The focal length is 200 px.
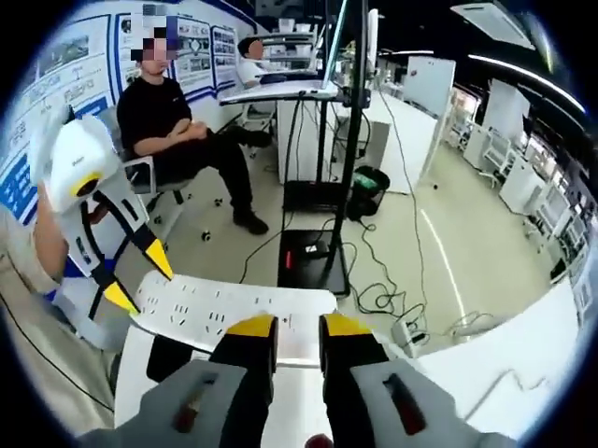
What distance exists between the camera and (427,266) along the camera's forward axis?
1064 millimetres

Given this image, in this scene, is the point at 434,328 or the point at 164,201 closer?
the point at 434,328

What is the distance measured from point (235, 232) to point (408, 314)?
117.2cm

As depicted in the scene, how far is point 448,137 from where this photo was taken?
308.1 cm

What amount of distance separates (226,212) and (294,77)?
107.1 centimetres

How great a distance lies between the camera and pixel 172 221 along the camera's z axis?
1.252 metres

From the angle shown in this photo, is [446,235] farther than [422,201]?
No

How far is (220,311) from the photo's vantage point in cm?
16.5

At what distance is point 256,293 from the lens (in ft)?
0.604

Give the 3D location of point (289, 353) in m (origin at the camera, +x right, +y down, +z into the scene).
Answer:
(-0.007, 0.105, 0.139)

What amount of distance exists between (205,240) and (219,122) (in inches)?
92.92

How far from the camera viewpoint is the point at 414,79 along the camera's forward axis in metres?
1.449

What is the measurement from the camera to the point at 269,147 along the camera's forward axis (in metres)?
2.263

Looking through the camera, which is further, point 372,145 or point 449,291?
point 372,145

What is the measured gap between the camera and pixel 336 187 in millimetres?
1473

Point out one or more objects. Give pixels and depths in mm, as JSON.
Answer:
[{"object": "chair", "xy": [140, 175], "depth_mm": 790}, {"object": "black stand", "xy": [348, 172], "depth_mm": 651}]

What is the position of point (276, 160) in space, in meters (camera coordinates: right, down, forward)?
(-0.236, -0.721, 2.026)

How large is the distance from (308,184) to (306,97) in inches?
44.33
